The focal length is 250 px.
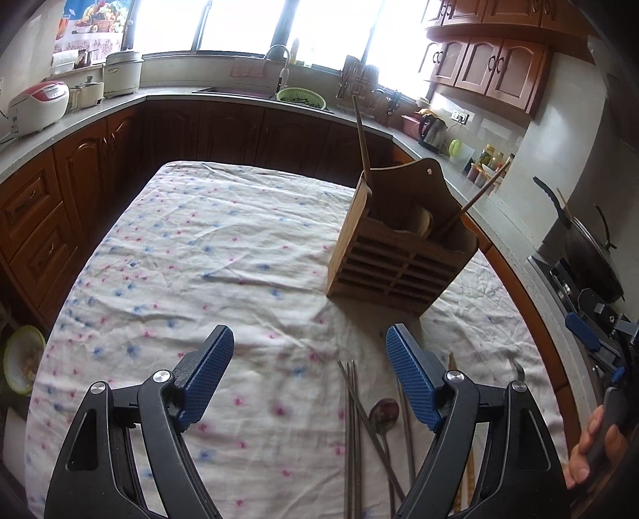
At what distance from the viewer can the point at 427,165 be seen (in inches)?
9.57

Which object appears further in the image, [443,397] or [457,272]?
[457,272]

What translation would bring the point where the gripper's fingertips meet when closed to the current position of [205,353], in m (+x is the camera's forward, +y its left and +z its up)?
(-0.044, 0.040, -0.001)

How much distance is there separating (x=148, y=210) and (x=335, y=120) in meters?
1.129

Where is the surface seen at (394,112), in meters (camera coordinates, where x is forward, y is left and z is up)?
(1.482, -0.637, 1.089)

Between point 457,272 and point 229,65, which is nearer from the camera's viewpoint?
point 457,272

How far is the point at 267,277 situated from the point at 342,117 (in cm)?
118.6

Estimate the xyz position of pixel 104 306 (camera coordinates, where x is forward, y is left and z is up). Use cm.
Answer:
(19.9, 22.1, -4.8)

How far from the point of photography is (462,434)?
0.150 ft

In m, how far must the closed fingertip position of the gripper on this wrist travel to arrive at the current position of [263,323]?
0.131

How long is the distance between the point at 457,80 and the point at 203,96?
56.15 inches

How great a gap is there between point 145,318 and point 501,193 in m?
1.230

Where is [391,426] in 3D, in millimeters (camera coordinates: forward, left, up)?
(194, -83, -162)

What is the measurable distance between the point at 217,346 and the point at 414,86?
2.287m

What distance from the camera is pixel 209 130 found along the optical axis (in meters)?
1.125

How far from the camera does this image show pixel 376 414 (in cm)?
18.8

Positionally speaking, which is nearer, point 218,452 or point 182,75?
point 218,452

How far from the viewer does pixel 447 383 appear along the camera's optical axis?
0.068m

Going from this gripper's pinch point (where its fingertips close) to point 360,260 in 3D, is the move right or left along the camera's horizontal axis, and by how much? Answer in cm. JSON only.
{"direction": "right", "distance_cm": 5.7}

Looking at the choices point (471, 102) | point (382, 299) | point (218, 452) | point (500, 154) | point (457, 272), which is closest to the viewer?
point (218, 452)

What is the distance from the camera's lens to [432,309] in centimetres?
33.1

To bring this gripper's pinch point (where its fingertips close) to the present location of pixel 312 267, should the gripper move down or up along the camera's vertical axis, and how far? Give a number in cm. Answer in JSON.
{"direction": "up", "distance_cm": 2.8}

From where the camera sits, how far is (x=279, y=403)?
19.2 centimetres

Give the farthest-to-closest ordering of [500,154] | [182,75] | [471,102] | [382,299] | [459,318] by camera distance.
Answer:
[182,75], [471,102], [500,154], [459,318], [382,299]

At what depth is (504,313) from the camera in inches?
14.61

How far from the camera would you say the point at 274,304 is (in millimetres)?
270

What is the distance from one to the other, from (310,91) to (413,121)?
72.6 cm
